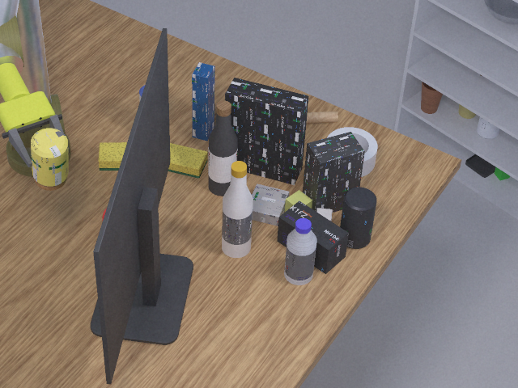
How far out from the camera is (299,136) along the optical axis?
2.36 m

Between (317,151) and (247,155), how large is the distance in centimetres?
20.2

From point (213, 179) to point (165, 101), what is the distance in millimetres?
272

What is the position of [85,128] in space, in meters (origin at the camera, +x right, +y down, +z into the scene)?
(-0.391, -0.149, 2.557)

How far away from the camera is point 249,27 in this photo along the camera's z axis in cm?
401.3

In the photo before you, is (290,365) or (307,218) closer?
(290,365)

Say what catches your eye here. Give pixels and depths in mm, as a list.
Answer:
- bottle [237, 214]: 2210 mm
- jar [49, 158]: 1968 mm

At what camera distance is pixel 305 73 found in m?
3.85

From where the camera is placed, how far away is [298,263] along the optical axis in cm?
221.2

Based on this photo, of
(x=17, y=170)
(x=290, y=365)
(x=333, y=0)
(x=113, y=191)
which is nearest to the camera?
(x=113, y=191)

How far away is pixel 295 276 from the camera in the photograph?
223.9cm

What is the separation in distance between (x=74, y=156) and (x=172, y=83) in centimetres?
32.6

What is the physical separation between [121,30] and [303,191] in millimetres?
718

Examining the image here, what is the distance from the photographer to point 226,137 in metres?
2.31

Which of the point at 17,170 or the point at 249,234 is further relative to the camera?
the point at 17,170

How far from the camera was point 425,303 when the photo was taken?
316.5 centimetres

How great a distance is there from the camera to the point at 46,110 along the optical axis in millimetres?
2064

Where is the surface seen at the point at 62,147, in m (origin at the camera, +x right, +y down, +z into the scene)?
(-0.342, -0.081, 1.975)
